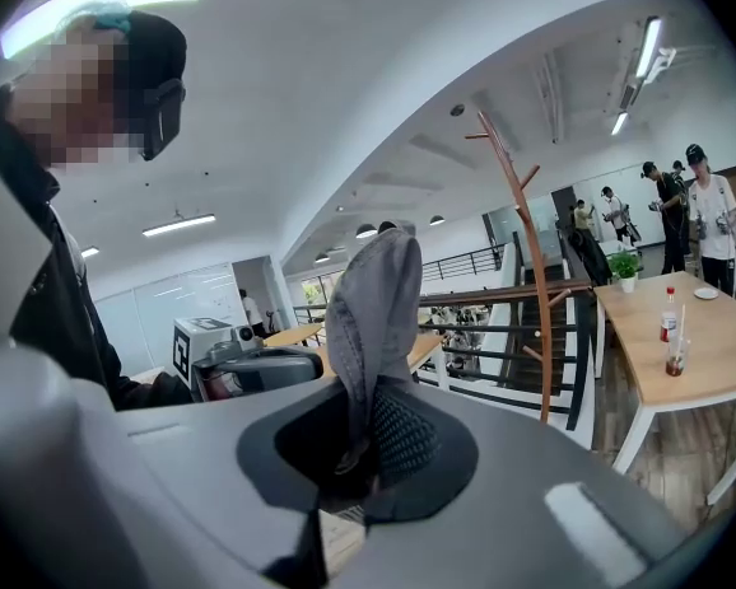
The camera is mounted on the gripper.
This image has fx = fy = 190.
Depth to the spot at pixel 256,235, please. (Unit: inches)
146.8
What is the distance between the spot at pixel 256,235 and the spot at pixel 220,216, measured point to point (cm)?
88.2
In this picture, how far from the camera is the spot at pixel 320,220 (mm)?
2332
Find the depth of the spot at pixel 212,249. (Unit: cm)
326.4
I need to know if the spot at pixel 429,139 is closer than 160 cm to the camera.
No.
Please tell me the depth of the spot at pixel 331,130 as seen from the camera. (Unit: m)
1.532
